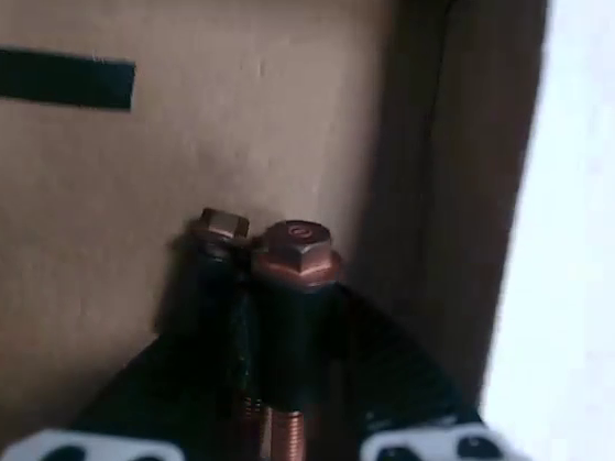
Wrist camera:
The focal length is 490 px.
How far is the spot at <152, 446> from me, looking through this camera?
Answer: 7.7 centimeters.
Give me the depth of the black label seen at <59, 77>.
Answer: 17.2 centimeters.
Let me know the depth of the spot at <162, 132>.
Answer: 17.2 centimeters.
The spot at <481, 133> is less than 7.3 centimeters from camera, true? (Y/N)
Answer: N.
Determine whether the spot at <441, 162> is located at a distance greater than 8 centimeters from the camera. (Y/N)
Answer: Y.
